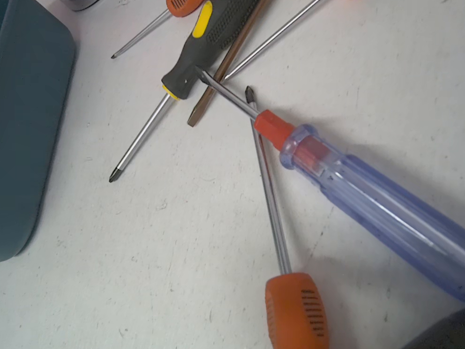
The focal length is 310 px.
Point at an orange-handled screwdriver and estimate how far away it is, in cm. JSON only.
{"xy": [294, 306], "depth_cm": 11.3}
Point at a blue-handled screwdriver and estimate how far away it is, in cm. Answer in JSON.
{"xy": [425, 238], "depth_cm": 9.9}
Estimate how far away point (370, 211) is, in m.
0.110
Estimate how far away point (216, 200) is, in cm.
16.6
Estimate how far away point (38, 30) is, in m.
0.260
